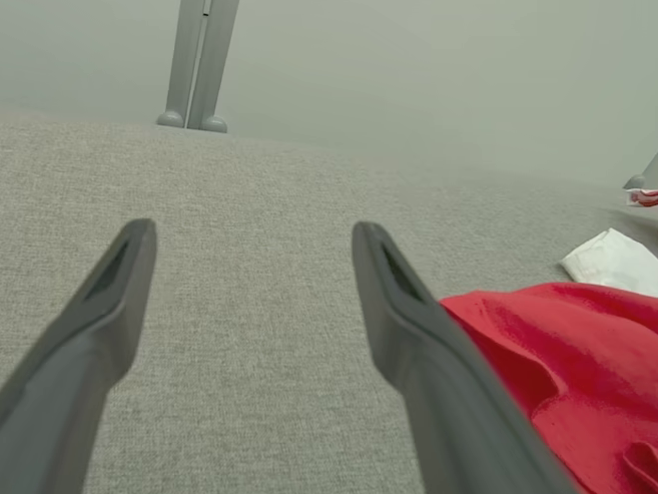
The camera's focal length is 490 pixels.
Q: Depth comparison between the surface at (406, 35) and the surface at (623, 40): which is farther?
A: the surface at (623, 40)
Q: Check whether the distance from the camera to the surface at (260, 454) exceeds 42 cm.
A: no
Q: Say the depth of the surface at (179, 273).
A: 24.1 cm
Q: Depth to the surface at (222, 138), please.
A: 40.1 cm
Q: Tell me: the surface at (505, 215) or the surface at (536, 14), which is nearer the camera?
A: the surface at (505, 215)
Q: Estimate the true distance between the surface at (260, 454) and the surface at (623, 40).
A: 98.0 cm
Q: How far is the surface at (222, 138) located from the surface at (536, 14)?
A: 63.8 cm
